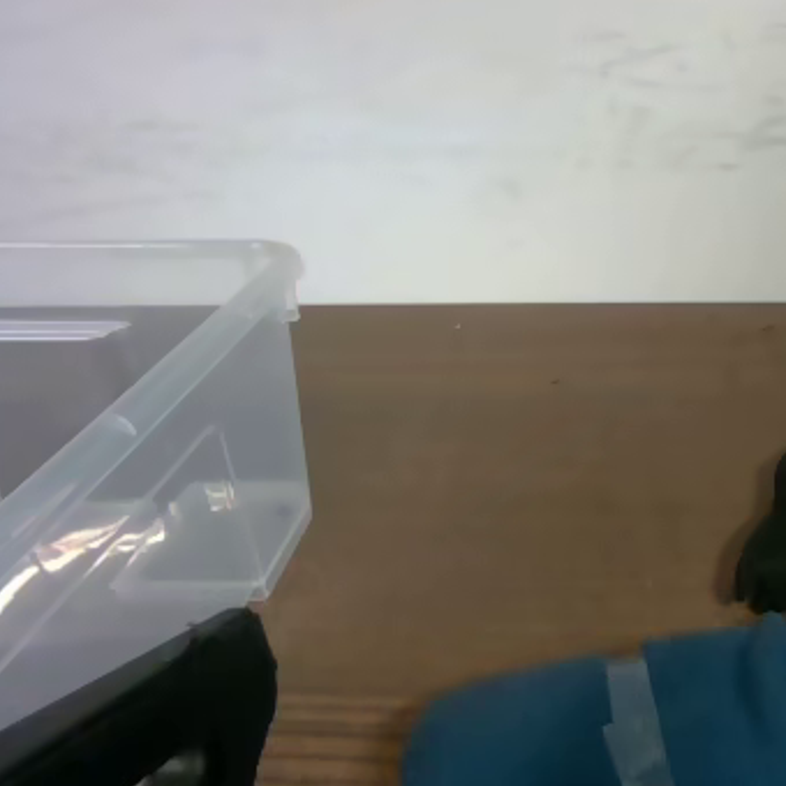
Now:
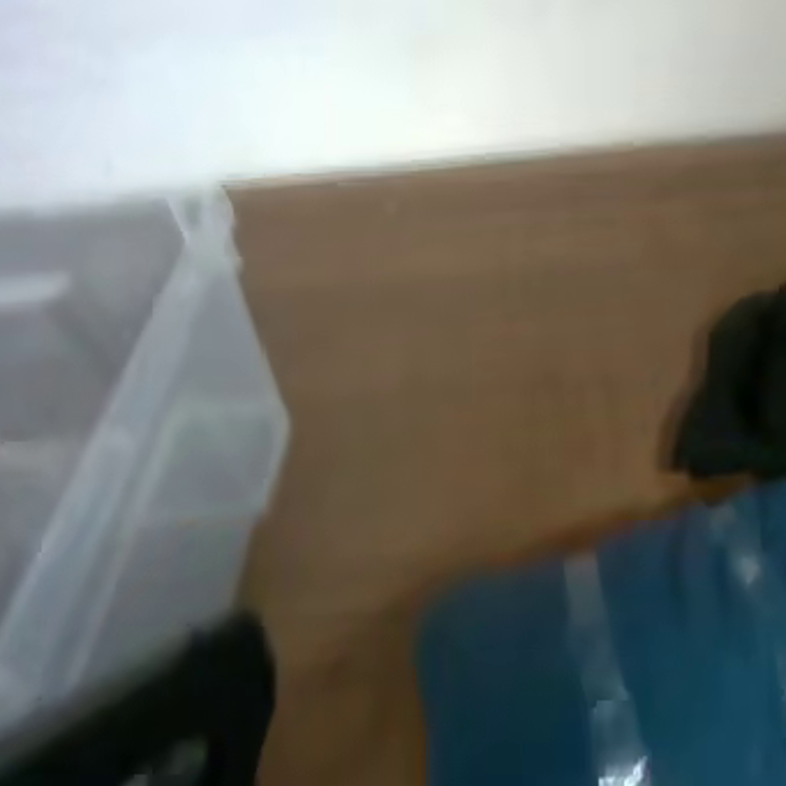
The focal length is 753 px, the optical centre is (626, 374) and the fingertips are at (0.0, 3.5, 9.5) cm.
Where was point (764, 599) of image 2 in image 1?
out of view
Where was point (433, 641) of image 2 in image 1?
[428, 738]
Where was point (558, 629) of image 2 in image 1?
[593, 730]
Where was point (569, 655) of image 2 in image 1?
[606, 760]
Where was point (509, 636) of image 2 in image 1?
[530, 735]
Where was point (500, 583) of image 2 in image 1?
[525, 679]
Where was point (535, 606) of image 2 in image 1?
[565, 704]
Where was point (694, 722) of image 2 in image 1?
out of view
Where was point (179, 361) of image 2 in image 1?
[213, 376]
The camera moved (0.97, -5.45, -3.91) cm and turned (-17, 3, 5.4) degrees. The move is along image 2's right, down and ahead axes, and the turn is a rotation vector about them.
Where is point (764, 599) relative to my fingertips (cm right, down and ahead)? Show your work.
In image 1: out of view, so can't triangulate
Depth ≈ 27.0 cm
Right of the camera = (x - centre x) * depth / focal length = (764 - 626) * 27.0 / 753 = 4.9 cm
Down from the camera = (y - centre y) * depth / focal length = (599 - 374) * 27.0 / 753 = 8.1 cm
From the fingertips = (right, down, depth) - fingertips = (4.9, 8.1, 27.0) - (0.0, 3.5, 9.5) = (4.9, 4.6, 17.5) cm
Between the fingers? no
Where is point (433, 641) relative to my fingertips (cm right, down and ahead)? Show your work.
In image 1: (428, 738)
Lens distortion: small
Without the rotation = (428, 738) rotated by (17, -3, -5.4) degrees = (428, 511)
Shift in y = 511 - 641 = -130 px
Pixels from centre = 511 - 374 = 137 px
Depth = (focal length * move down - pixels from centre * move ahead) / shift = (753 * (-5.45) - 137 * (-3.91)) / (-130) = (-4103.85 - (-535.67)) / (-130) = -3568.18 / (-130) = 27.4 cm
Right of the camera = (x - centre x) * depth / focal length = (433 - 626) * 27.4 / 753 = -7.0 cm
Down from the camera = (y - centre y) * depth / focal length = (641 - 374) * 27.4 / 753 = 9.7 cm
From the fingertips = (right, down, depth) - fingertips = (-7.0, 9.7, 27.4) - (0.0, 3.5, 9.5) = (-7.0, 6.2, 17.9) cm
Between the fingers? no
